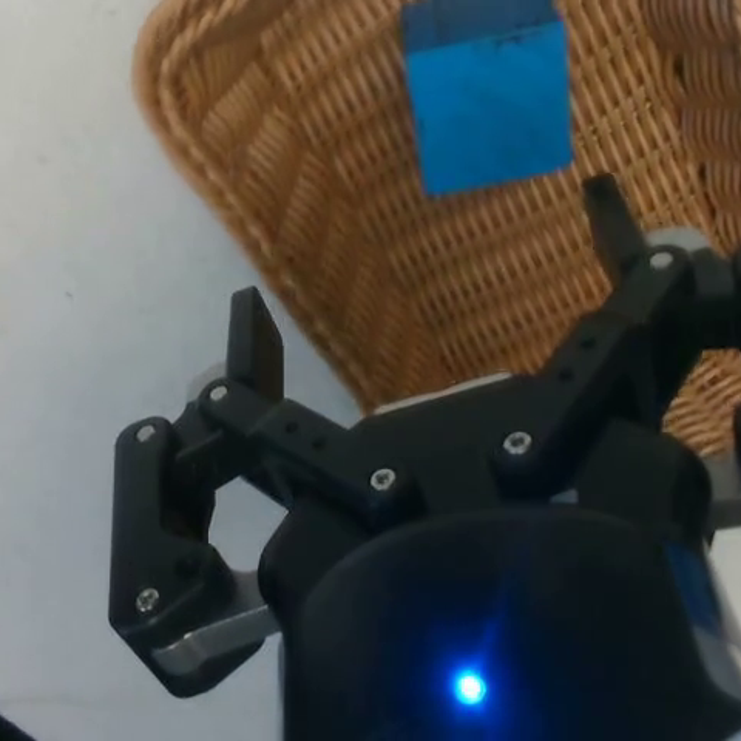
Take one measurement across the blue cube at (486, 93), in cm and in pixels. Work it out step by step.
True size ≈ 4.9 cm
Endpoints: (409, 99), (568, 88)
Size in the image = √((568 - 409)² + (99 - 88)²) = 159 px
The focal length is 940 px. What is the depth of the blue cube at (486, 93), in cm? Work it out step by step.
Depth = focal length × true size / size in the image = 940 × 4.9 / 159 = 29.0 cm
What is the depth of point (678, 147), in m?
0.364
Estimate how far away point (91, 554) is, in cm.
56.6
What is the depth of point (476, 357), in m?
0.430
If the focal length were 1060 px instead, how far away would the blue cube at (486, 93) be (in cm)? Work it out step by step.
Depth = focal length × true size / size in the image = 1060 × 4.9 / 159 = 32.7 cm
